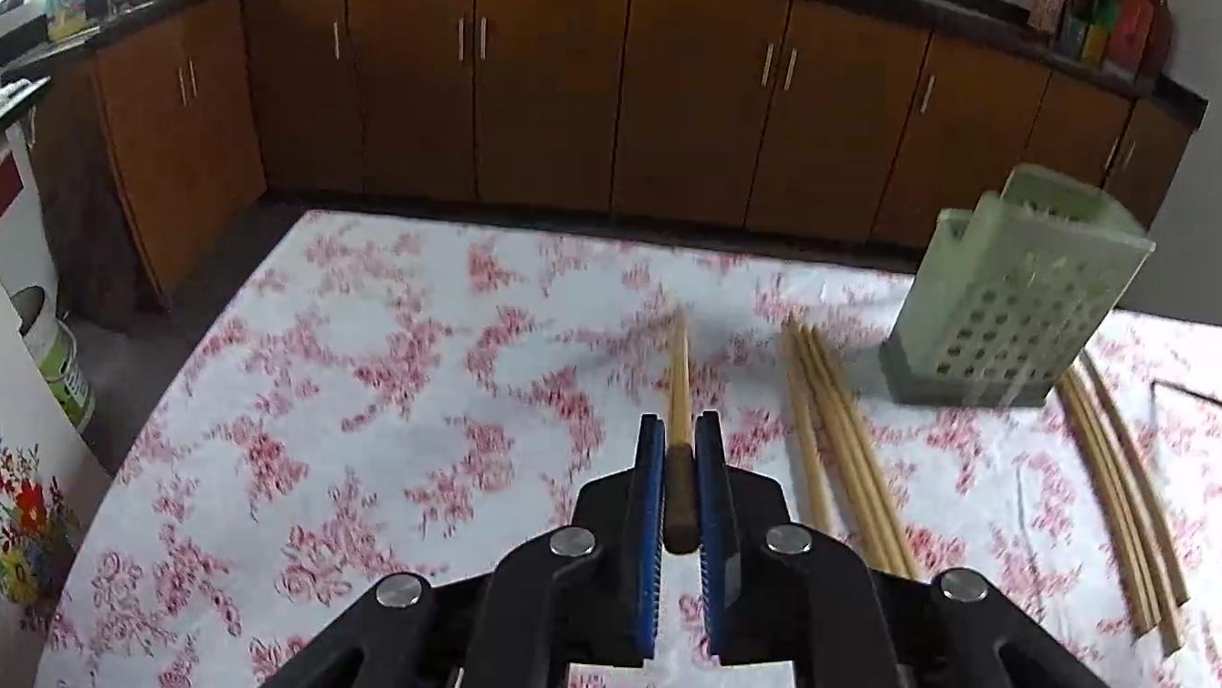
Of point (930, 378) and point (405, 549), point (405, 549) is lower.
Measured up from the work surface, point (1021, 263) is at 0.110 metres.
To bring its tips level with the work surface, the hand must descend 0.119 metres.
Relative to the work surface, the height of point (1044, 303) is 0.086 metres.
